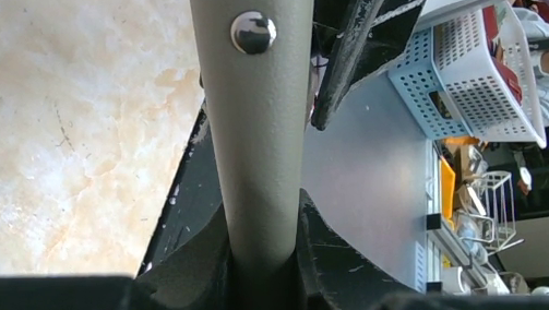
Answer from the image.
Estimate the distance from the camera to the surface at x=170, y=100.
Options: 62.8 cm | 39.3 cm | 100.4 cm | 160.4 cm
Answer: 39.3 cm
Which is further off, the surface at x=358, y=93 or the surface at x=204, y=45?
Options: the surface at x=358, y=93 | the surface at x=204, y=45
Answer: the surface at x=358, y=93
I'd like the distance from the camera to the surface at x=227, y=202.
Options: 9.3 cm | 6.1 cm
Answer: 9.3 cm
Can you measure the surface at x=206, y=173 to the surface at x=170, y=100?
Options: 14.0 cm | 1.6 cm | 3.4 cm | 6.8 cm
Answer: 6.8 cm
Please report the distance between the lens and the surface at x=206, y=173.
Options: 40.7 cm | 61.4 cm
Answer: 40.7 cm
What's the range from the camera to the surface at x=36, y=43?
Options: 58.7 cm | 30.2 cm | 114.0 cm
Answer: 30.2 cm
